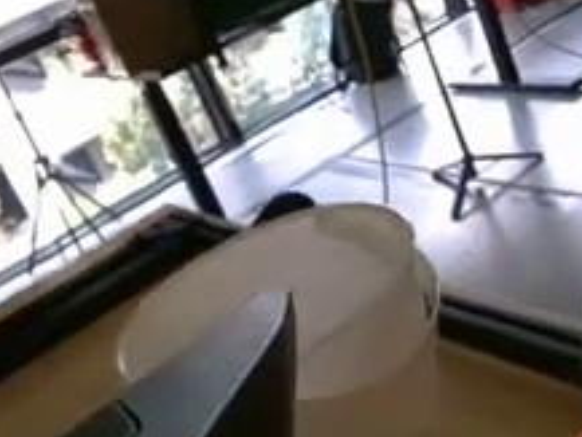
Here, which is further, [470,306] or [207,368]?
[470,306]

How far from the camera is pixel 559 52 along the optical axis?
369.4cm

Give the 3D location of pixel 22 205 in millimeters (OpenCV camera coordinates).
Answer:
(-1128, -61, 3811)

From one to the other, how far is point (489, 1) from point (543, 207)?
4.220ft

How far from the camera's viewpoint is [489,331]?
0.49 m

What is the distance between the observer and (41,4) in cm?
388.1

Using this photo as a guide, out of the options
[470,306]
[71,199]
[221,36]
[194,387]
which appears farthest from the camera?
[71,199]

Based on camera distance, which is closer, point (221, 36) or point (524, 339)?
point (524, 339)

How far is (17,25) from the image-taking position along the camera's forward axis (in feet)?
12.63

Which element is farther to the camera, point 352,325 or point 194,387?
point 352,325

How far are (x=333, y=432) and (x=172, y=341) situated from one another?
4.60 inches

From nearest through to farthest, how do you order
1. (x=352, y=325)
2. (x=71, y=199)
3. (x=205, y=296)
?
(x=352, y=325) < (x=205, y=296) < (x=71, y=199)

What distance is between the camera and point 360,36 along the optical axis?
12.902 feet

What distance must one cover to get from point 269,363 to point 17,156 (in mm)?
3882

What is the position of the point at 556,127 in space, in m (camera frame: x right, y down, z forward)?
(0.953, -0.325, 3.014)

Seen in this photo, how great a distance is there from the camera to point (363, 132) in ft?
12.54

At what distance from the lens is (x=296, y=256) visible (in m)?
0.47

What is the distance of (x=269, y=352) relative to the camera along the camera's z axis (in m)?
0.09

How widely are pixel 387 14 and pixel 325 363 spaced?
393.4cm

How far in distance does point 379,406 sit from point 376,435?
14 millimetres

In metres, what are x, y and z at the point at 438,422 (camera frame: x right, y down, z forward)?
(0.069, 0.094, 0.399)

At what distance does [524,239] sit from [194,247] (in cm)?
176.7

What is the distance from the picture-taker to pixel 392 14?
4149mm
